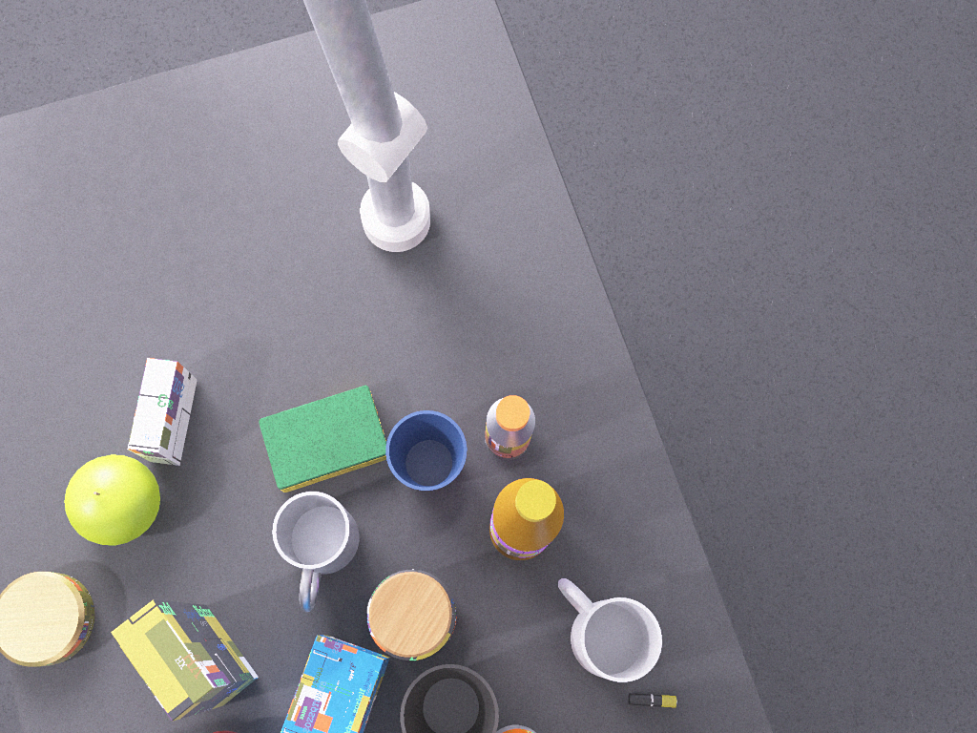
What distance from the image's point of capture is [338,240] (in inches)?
42.05

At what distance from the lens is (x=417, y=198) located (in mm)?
1044

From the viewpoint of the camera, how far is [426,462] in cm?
100.7

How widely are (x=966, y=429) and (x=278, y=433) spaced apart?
3.967ft

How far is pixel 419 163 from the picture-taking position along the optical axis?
3.583ft

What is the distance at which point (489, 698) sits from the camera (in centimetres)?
87.5

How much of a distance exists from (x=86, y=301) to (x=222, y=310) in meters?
0.140

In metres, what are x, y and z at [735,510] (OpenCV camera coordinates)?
(0.396, 0.230, 1.635)

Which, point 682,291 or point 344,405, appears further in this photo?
point 682,291

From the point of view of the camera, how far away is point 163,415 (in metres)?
0.943

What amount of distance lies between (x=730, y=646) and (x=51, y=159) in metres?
0.856

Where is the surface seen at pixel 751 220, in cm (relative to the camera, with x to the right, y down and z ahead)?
(45.4, -25.1, 176.2)

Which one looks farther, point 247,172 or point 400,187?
point 247,172

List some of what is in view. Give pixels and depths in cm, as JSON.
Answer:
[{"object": "box", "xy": [162, 411], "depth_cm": 94.4}, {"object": "can", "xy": [44, 618], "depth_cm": 93.2}]

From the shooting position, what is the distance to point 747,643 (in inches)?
62.33

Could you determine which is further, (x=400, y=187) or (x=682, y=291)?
(x=682, y=291)

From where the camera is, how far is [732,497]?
1640 millimetres

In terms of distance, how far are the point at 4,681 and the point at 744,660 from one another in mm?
1151
